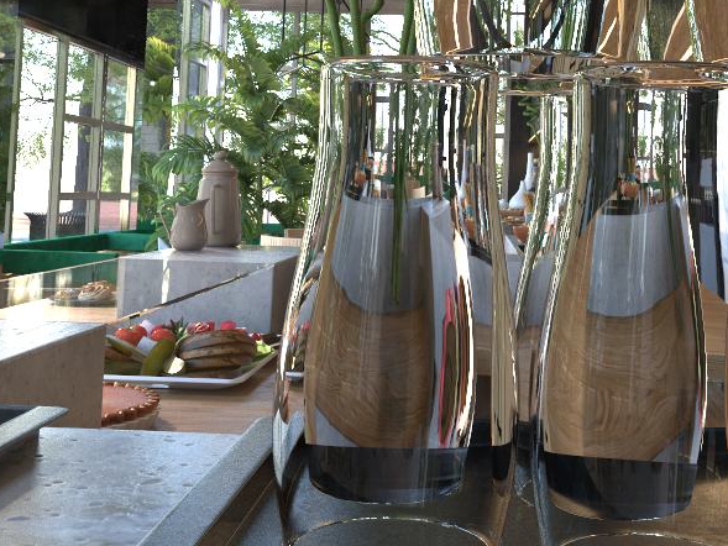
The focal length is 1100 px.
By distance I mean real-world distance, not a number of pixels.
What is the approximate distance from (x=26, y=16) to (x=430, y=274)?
9055 millimetres

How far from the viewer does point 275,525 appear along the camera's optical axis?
1.71ft

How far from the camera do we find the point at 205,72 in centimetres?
1463

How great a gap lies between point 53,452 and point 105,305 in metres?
0.76

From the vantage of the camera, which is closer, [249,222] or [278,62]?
[249,222]

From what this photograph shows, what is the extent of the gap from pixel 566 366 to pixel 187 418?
1107 mm

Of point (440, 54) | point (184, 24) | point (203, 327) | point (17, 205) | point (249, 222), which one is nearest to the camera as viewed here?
point (440, 54)

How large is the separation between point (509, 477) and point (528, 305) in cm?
11

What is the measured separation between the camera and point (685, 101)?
416mm

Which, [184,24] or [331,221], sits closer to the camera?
[331,221]

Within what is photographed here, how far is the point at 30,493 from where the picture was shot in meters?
0.58

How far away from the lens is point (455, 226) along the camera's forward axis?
0.44 m

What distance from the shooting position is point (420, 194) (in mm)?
437

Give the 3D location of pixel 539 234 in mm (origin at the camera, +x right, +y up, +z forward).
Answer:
(89, 19, 552)

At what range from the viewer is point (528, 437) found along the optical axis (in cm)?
55

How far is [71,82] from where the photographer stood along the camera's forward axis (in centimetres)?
1007

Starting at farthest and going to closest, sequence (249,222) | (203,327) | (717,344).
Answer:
1. (249,222)
2. (203,327)
3. (717,344)

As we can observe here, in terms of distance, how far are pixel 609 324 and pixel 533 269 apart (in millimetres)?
131

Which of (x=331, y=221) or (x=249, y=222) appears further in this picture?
(x=249, y=222)

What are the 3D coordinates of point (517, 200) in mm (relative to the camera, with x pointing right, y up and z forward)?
(876, 410, 6238)

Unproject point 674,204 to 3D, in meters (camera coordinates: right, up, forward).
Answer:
(0.12, 0.03, 0.42)

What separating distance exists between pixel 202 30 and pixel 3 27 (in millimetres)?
7082

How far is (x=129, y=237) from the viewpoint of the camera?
423 inches
